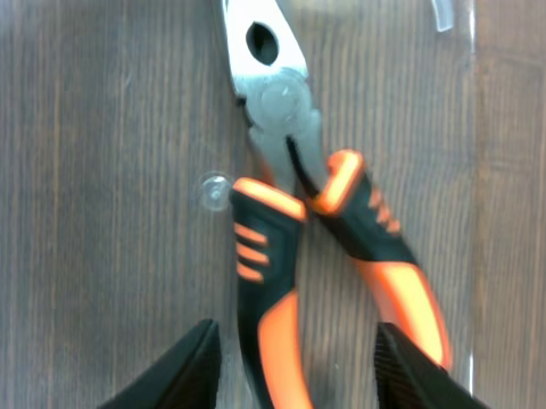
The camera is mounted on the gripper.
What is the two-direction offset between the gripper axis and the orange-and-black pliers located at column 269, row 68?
left by 6 millimeters; up by 64 millimeters

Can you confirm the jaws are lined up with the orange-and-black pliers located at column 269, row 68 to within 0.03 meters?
nope

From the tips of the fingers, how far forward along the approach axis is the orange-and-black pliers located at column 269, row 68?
20 millimeters

